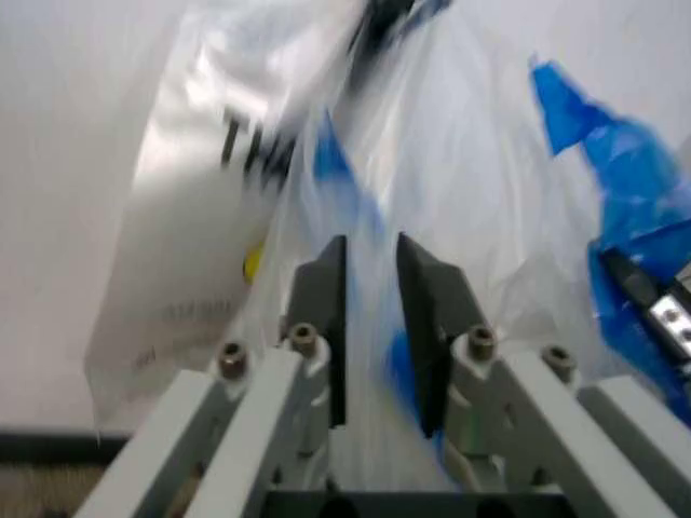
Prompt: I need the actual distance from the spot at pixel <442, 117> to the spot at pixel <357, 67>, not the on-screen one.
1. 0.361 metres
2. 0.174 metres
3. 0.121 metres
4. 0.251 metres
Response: 3

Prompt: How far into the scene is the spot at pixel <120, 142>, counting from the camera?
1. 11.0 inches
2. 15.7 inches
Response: 1

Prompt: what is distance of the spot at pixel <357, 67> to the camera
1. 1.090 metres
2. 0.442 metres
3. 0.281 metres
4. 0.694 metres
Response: 3

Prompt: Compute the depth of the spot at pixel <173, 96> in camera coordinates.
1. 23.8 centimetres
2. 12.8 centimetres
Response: 1

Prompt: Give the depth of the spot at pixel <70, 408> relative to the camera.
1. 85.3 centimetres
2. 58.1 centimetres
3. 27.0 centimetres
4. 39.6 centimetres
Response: 4

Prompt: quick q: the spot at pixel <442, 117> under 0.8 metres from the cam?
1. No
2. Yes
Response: 2

